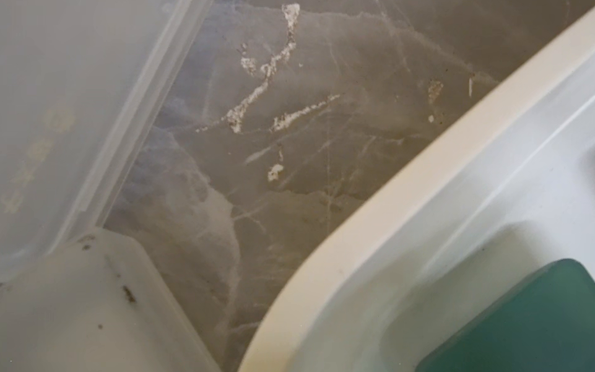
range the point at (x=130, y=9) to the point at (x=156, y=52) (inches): 1.0
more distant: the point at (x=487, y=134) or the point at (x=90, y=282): point at (x=90, y=282)
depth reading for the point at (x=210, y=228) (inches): 6.9
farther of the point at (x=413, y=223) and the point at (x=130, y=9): point at (x=130, y=9)
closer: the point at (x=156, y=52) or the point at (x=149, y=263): point at (x=149, y=263)
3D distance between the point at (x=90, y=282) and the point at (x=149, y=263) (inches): 0.9
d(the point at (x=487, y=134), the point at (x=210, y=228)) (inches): 4.6
